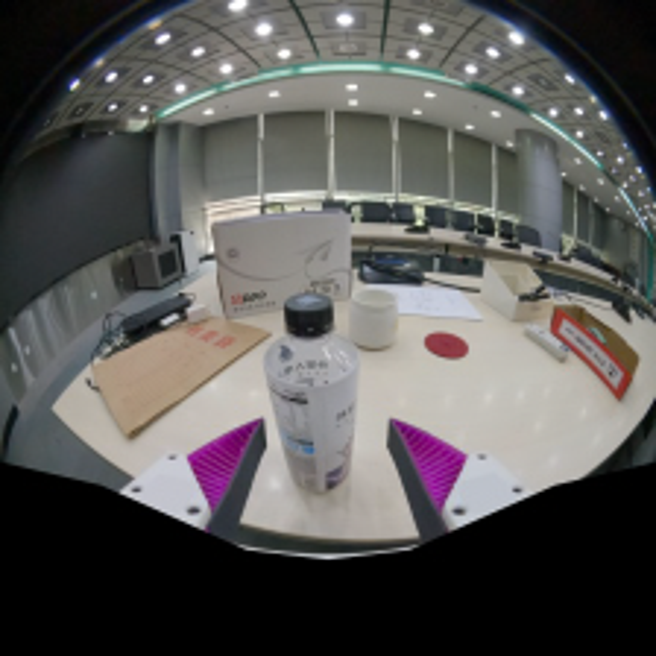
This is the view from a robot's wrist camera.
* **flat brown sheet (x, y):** column 168, row 364
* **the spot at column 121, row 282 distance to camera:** 295 cm.
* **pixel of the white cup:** column 373, row 314
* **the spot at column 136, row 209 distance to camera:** 296 cm.
